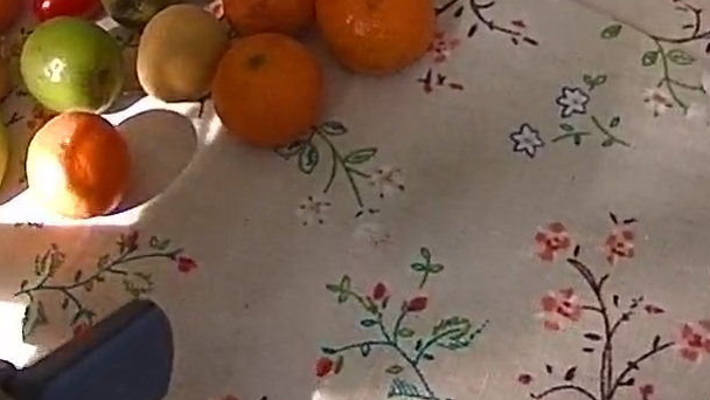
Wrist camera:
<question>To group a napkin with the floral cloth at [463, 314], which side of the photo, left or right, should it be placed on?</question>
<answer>right</answer>
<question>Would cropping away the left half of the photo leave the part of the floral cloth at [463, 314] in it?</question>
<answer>yes</answer>
